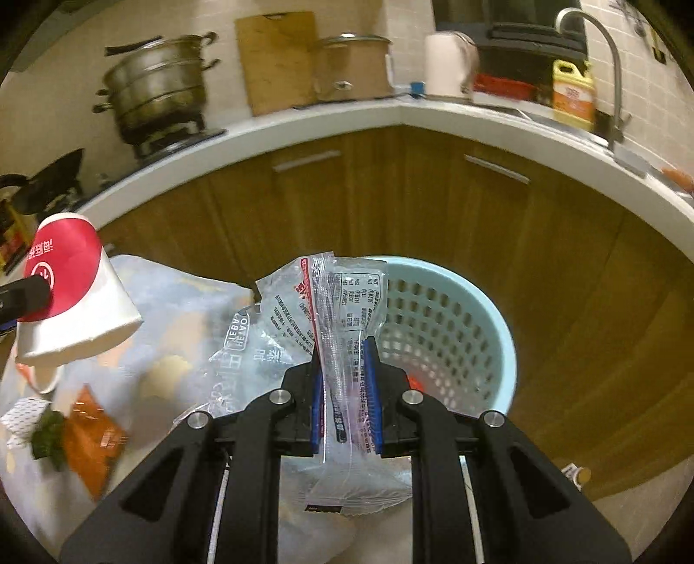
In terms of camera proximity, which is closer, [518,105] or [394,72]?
[518,105]

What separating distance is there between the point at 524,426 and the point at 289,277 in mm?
793

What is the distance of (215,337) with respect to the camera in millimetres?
217

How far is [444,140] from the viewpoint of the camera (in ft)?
1.560

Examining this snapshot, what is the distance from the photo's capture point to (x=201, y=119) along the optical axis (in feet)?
1.839

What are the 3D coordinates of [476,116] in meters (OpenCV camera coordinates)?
(0.233, -0.297, 0.367)

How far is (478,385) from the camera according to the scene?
25.7cm

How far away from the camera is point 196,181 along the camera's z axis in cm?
40.9

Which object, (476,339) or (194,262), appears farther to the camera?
(194,262)

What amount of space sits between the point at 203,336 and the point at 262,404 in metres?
0.165

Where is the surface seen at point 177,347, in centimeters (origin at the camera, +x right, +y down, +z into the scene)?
(-14.6, 5.6, 19.4)

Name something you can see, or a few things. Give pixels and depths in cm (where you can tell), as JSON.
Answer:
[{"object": "dotted wrapper", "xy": [21, 416]}, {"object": "clear plastic wrapper", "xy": [342, 313]}, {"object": "light blue perforated basket", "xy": [456, 329], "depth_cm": 32.0}, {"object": "orange packet", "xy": [90, 438]}]

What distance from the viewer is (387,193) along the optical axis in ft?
2.163

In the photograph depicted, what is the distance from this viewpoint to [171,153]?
1.332 ft

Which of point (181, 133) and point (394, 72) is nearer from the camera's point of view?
point (181, 133)

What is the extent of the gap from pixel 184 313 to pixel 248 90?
3.010 ft

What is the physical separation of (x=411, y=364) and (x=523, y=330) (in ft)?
0.937

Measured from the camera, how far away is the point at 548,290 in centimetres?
39.5
